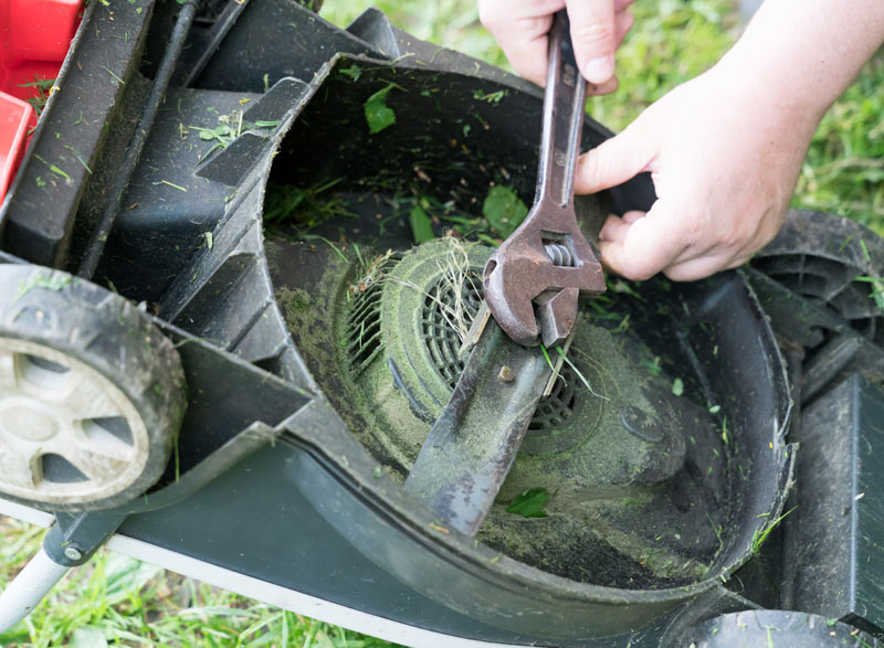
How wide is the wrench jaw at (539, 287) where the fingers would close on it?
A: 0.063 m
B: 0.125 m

A: 0.063 m

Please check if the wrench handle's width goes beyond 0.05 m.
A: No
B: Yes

A: No

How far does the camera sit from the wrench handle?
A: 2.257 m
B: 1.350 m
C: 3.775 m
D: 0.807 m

D: 0.807 m

